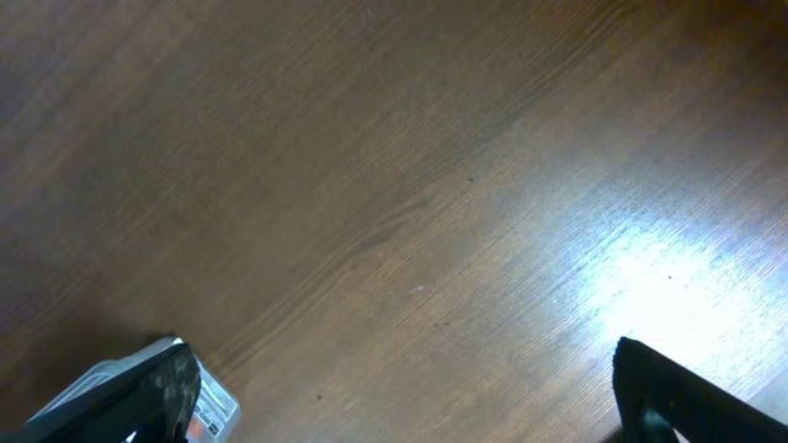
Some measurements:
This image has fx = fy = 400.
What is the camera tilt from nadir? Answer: 4 degrees.
